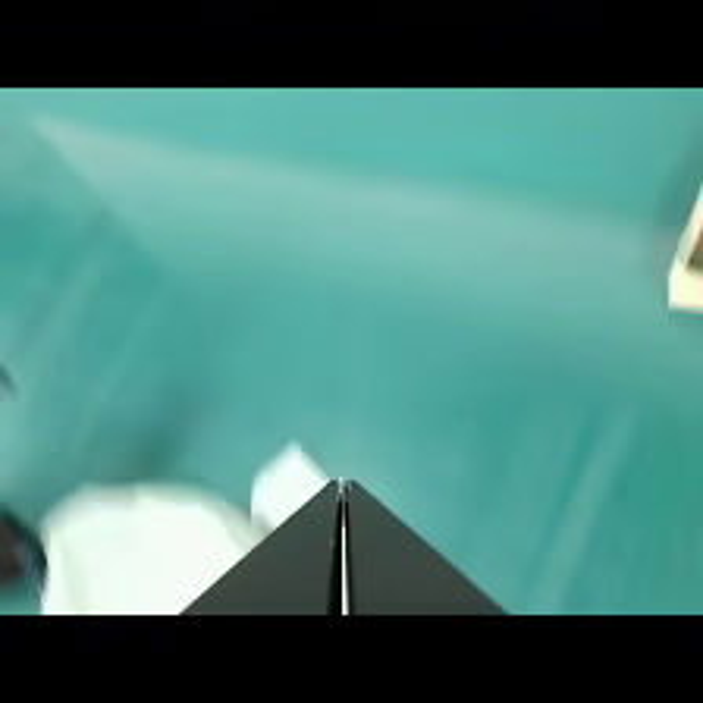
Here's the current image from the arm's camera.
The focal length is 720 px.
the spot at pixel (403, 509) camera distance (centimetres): 51
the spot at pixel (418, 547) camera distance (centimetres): 13
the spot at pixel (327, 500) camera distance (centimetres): 15
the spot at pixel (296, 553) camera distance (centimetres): 12
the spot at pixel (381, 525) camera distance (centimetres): 14
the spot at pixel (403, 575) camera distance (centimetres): 12
